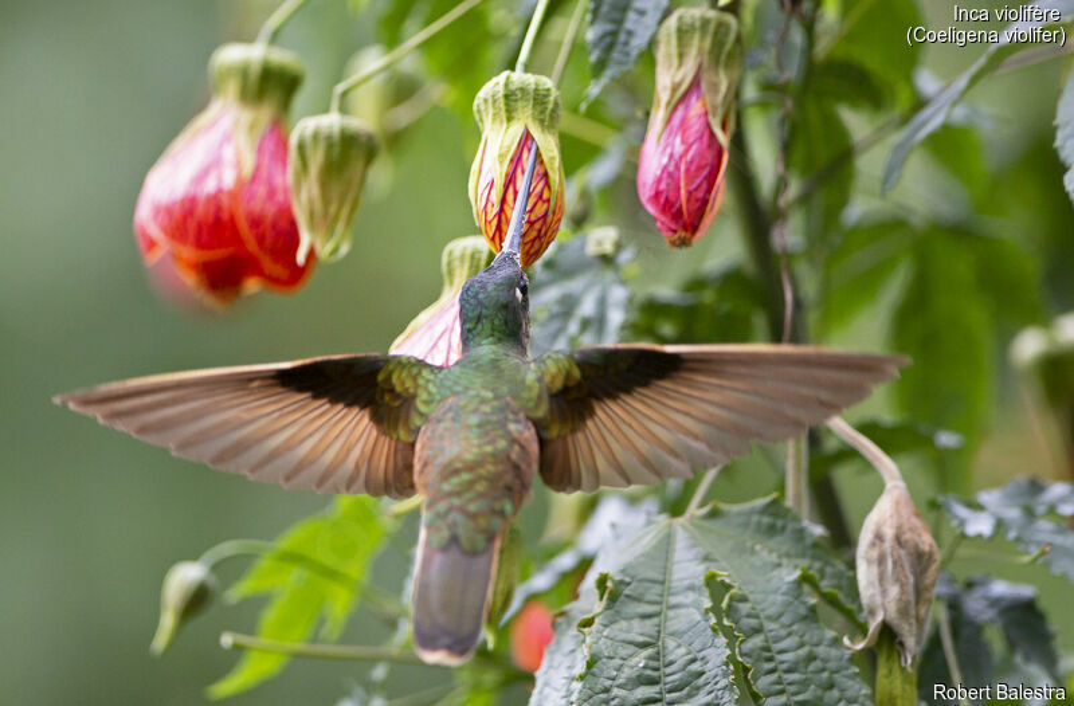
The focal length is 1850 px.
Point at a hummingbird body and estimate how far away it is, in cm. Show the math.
Position in the image: (486, 426)
Opposite edges: (57, 399), (896, 365)
Size in the image = sqrt((896 - 57)^2 + (399 - 365)^2) = 840 px
True size ≈ 17.8 cm
Depth = focal length * true size / size in the image = 1850 * 17.8 / 840 = 39.2 cm
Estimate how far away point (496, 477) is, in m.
0.391
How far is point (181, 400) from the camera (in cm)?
38.0
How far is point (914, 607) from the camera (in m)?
0.399
